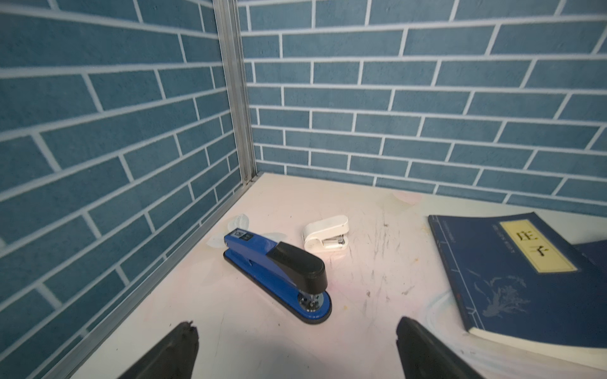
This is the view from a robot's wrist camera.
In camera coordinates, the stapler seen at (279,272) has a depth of 22 cm.
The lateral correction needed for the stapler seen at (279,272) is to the left.
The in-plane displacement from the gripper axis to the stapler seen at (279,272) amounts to 2 cm left and 7 cm down.
